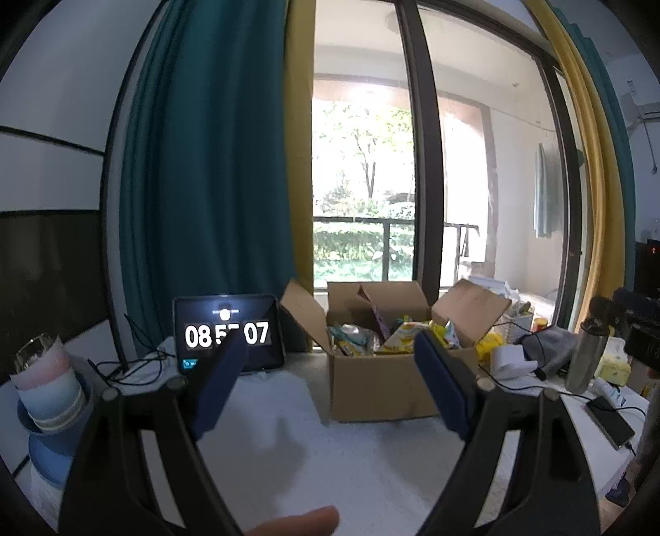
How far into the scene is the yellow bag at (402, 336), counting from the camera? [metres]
0.428 m
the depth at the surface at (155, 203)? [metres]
0.491 m
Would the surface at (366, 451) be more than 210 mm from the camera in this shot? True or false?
true
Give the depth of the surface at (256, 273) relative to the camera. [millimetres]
563 mm
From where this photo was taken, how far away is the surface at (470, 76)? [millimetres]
1632 mm
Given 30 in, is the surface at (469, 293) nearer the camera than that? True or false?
true
